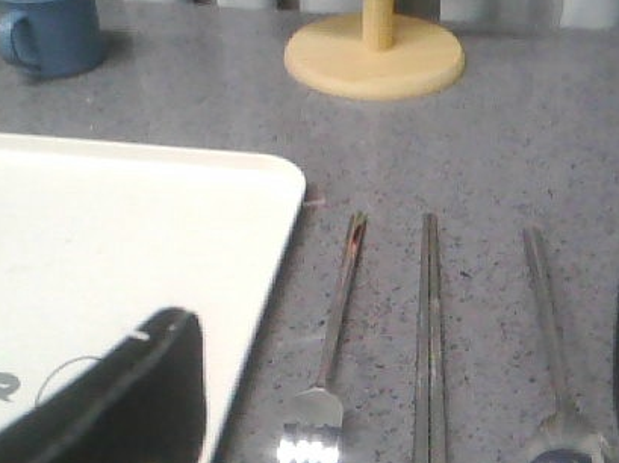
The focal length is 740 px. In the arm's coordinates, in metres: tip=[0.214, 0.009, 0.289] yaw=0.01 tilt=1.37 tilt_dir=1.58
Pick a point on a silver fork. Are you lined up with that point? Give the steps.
Silver fork: at (307, 453)
Where the gripper would land if it went straight down: below the image
Gap right in the image ~ -0.045 m
Gap up in the image ~ 0.109 m
Image right, in the arm's axes = (cos(yaw), sin(yaw)) = (cos(0.01), sin(0.01)) = (1.000, 0.010)
Image up, in the arm's axes = (-sin(yaw), cos(yaw)) = (-0.010, 1.000)
Move = gap right * image right + gap up * image up = -0.045 * (1.000, 0.010) + 0.109 * (-0.010, 1.000) = (-0.046, 0.109) m
Target = tip + move = (0.214, 0.009) + (-0.046, 0.109) = (0.168, 0.118) m
Length of the move = sqrt((-0.046)**2 + 0.109**2) = 0.118 m
Lined up (within 0.02 m)? 0.118 >= 0.02, so no
